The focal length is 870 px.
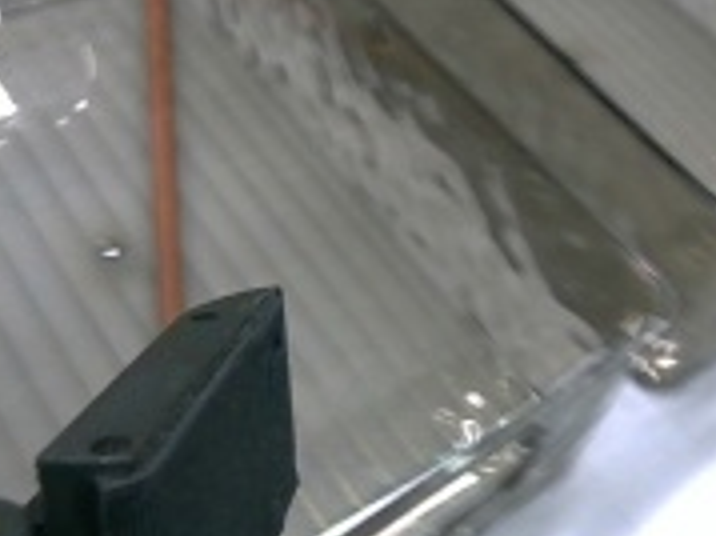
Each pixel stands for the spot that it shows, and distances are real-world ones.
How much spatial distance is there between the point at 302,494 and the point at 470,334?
69 millimetres

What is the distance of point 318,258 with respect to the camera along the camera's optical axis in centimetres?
27.2

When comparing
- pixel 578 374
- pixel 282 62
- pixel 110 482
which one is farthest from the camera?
pixel 282 62

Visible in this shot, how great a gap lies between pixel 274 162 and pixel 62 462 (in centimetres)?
23.2

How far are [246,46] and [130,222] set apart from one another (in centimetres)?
8.0

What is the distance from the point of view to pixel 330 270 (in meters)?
0.269

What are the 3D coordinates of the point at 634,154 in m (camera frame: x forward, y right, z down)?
(0.209, 0.069, -0.029)

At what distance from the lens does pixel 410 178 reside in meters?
0.254

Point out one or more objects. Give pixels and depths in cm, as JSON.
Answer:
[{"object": "thin brown stick", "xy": [162, 134], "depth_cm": 29.8}]

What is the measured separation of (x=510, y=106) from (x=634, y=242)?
0.056 m

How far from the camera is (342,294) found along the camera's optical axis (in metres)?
0.264

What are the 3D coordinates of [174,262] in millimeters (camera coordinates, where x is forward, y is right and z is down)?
(267, -52, -2)

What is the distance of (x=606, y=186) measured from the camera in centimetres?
22.5

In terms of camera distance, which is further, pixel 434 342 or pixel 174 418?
pixel 434 342

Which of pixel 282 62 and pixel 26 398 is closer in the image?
pixel 26 398

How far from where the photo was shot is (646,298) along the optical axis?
0.182 metres

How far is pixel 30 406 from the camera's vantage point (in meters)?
0.237

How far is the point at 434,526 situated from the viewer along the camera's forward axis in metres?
0.181
